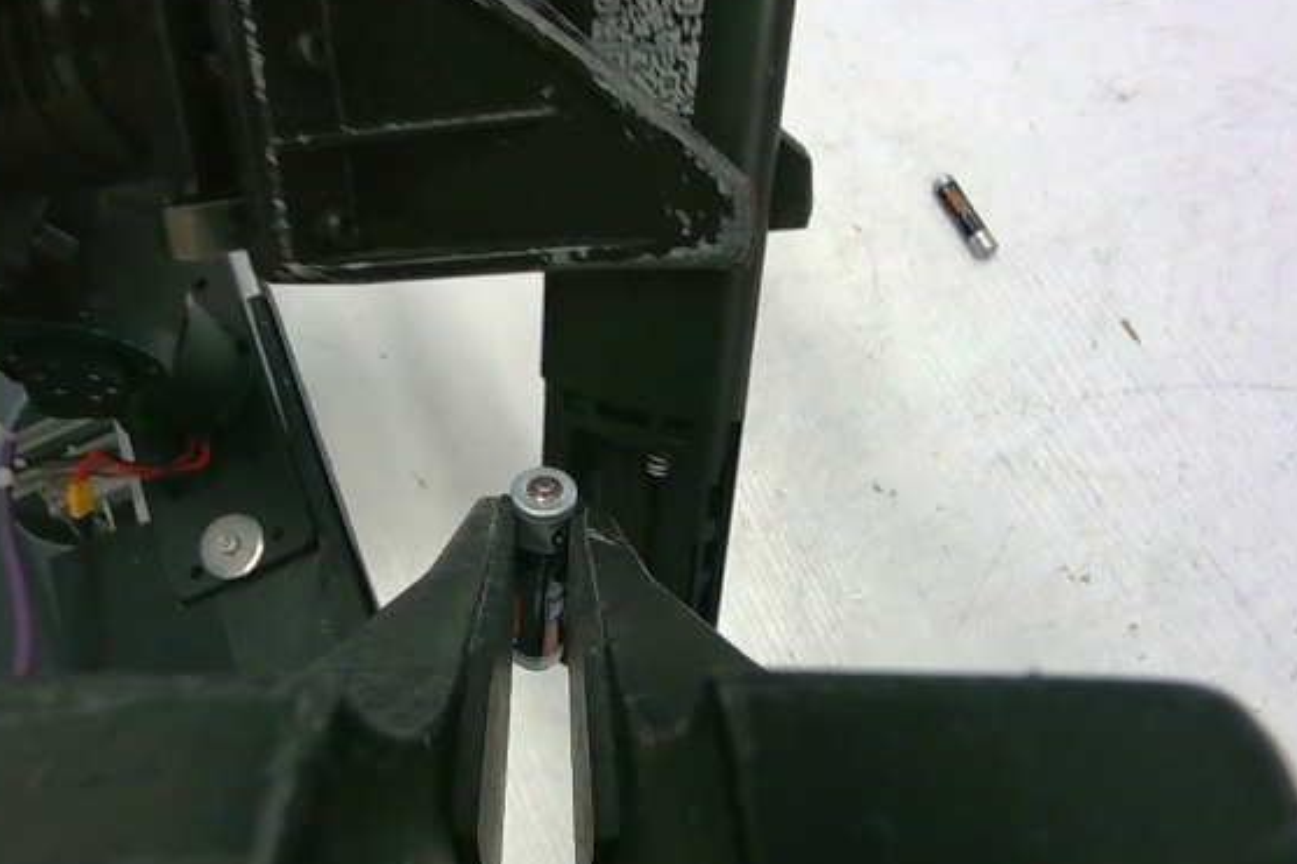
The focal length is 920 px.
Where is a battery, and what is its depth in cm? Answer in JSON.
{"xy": [546, 494], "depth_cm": 14.2}
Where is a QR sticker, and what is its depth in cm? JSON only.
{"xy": [648, 19], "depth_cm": 13.6}
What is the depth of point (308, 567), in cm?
40.5
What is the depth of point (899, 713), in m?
0.033
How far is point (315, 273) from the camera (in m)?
0.160
